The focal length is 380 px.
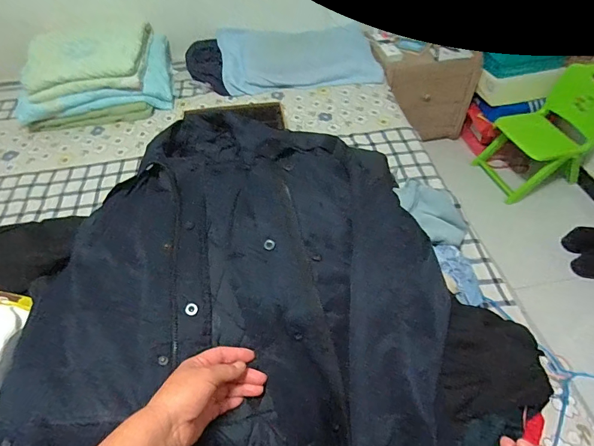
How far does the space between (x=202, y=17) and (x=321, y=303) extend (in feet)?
5.63

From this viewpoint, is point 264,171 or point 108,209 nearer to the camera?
point 264,171

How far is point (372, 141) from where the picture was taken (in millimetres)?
1358

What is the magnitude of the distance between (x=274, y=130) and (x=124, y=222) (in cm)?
29.2

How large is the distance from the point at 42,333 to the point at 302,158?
1.500 ft

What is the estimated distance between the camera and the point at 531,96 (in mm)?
1675

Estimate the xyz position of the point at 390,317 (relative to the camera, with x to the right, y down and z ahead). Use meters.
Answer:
(0.127, 0.129, 0.525)

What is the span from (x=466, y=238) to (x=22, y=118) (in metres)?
1.63

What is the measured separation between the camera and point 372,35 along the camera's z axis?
69.53 inches

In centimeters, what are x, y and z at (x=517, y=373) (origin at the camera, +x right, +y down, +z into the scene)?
(39.1, 26.8, 69.0)

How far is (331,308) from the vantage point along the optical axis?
1.678ft

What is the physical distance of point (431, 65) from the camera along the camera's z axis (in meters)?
1.70

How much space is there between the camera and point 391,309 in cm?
52.9

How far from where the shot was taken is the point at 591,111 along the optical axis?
1.55 m

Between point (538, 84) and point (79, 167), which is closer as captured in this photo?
point (79, 167)

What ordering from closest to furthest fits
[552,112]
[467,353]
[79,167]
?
[467,353] → [79,167] → [552,112]

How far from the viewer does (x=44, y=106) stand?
1.39 meters

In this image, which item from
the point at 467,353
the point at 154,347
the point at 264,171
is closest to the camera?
the point at 154,347

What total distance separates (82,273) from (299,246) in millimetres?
325

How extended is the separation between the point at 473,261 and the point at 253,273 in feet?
2.49

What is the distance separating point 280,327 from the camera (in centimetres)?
49.8

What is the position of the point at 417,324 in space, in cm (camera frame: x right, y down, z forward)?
(16.9, 14.3, 54.4)

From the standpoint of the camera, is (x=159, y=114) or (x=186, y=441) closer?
(x=186, y=441)
